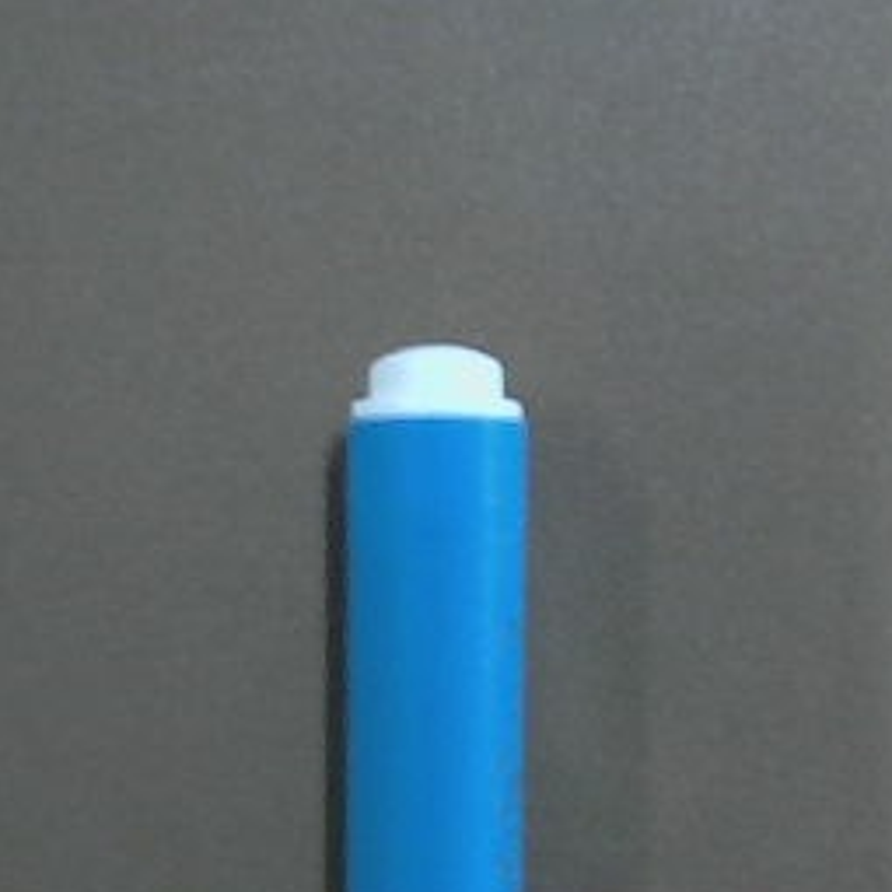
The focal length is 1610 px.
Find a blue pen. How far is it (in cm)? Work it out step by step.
Pixel: (435, 439)
Endpoints: (348, 839), (519, 839)
Apparent size = 519 - 348 = 171 px
Physical size ≈ 1.5 cm
Depth = focal length × physical size / apparent size = 1610 × 1.5 / 171 = 14.1 cm
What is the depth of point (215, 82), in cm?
15.1
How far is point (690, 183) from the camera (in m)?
0.153
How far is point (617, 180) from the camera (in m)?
0.153
